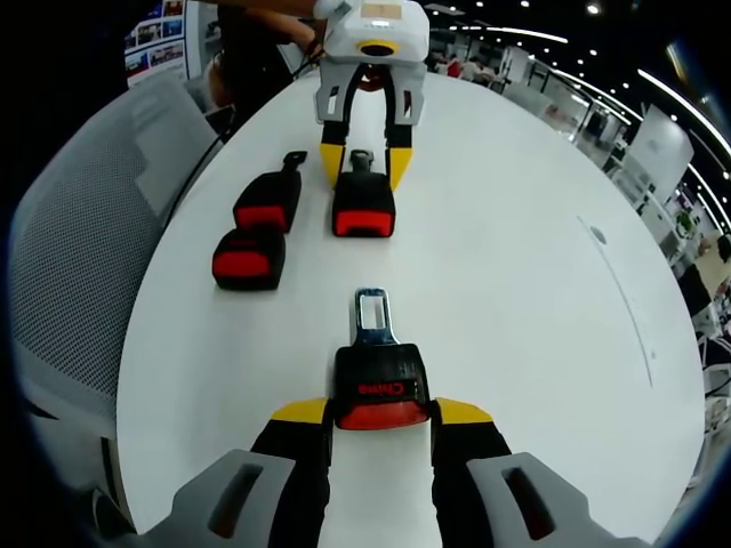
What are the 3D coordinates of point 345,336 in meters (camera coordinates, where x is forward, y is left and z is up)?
(0.158, 0.018, -0.035)

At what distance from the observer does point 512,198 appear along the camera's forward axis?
10.85 inches

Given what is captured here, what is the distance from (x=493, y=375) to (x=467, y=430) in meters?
0.094

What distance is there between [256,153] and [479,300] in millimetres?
339

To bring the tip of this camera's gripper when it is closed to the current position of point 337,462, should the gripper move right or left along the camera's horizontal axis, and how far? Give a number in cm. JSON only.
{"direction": "left", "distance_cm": 2.5}

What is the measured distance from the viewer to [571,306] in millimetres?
188

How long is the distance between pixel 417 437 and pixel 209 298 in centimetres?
18.2

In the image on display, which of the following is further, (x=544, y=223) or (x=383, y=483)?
(x=544, y=223)

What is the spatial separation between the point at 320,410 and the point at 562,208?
429 mm

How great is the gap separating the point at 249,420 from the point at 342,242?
154 mm

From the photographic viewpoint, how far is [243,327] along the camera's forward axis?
154mm

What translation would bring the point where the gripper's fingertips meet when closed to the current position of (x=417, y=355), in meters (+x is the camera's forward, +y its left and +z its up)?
(0.001, -0.021, 0.022)

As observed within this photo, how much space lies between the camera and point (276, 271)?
0.161 metres

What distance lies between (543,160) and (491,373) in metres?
0.523

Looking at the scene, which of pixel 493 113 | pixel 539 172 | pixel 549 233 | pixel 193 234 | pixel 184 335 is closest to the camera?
pixel 184 335

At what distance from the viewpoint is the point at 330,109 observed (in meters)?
0.181

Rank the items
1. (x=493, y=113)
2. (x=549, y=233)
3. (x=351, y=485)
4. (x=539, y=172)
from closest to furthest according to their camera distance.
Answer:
(x=351, y=485)
(x=549, y=233)
(x=539, y=172)
(x=493, y=113)

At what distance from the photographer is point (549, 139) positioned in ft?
1.793

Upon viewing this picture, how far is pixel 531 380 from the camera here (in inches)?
5.79

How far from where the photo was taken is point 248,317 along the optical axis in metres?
0.158

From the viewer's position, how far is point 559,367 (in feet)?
0.502

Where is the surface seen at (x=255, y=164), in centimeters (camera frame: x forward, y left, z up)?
(26.5, 15.4, 15.6)

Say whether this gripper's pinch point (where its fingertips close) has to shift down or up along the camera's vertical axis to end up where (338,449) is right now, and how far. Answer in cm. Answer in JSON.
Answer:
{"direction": "down", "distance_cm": 3.7}

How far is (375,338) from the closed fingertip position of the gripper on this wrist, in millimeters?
36

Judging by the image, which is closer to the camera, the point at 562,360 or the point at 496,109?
the point at 562,360

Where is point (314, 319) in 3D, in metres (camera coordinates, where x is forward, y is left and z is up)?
(0.163, 0.040, -0.025)
